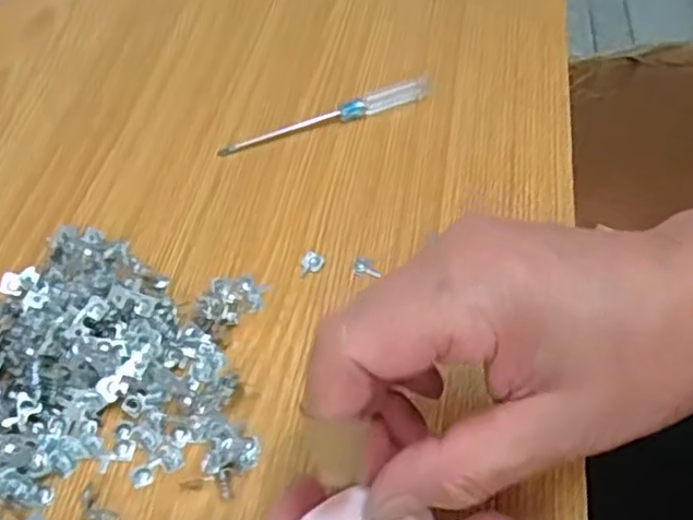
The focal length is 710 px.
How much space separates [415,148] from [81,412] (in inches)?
8.40

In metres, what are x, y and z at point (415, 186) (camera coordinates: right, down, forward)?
(0.036, -0.038, 0.369)

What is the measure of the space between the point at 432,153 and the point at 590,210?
0.771m

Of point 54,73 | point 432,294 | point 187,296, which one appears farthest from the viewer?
point 54,73

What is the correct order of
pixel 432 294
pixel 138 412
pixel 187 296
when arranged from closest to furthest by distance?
pixel 432 294, pixel 138 412, pixel 187 296

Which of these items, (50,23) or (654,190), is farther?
(654,190)

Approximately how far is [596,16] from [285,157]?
1570mm

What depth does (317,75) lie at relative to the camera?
0.436 metres

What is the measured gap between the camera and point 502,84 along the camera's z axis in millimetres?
416

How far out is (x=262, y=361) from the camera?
30.5 cm

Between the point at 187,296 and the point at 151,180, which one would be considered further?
the point at 151,180

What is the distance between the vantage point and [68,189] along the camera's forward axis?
374 mm

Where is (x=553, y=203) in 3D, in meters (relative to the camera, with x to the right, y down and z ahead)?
(0.105, -0.028, 0.357)

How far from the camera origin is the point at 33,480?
274mm

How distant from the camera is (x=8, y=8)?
1.592 ft

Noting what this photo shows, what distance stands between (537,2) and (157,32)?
249 mm

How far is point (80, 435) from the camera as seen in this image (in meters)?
0.286

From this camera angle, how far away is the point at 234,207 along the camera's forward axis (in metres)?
0.364

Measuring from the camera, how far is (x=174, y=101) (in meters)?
0.421

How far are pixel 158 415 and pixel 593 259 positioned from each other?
181mm

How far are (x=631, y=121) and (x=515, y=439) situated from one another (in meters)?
0.902

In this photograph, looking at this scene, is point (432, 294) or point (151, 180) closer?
point (432, 294)

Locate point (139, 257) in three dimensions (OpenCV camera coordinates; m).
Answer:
(-0.100, -0.001, 0.347)
